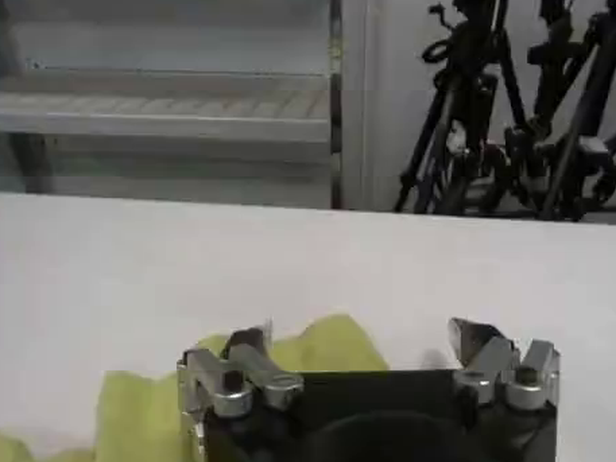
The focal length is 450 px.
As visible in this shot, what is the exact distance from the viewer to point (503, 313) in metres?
0.257

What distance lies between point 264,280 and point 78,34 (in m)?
1.175

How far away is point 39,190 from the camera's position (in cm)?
138.9

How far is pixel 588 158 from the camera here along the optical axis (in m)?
0.897

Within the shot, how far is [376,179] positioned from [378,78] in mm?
286

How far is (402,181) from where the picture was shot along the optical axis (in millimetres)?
1215

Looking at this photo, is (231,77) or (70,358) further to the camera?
(231,77)

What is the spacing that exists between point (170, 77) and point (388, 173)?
2.067ft

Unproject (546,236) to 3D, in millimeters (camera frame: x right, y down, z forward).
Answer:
(186, 4, 329)

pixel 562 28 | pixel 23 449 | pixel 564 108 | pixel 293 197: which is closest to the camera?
pixel 23 449

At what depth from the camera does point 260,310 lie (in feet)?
0.894

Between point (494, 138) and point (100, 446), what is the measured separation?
109.3 cm

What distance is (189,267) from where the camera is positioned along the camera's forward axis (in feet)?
1.036

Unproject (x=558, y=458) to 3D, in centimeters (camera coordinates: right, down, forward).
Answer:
(10.7, 9.7, 17.8)

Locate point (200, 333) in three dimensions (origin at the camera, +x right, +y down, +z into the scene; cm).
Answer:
(-6.0, 5.8, 25.8)

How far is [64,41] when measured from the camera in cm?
120.8

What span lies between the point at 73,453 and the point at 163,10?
1.145 metres

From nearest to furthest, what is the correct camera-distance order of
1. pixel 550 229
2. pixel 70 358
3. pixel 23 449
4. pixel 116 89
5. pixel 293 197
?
pixel 23 449 < pixel 70 358 < pixel 550 229 < pixel 116 89 < pixel 293 197

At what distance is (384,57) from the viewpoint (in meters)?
1.172

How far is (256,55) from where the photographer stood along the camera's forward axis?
3.703 feet

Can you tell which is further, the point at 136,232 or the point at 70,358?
the point at 136,232

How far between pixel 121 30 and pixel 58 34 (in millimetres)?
173

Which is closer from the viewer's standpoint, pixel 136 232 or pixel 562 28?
pixel 136 232
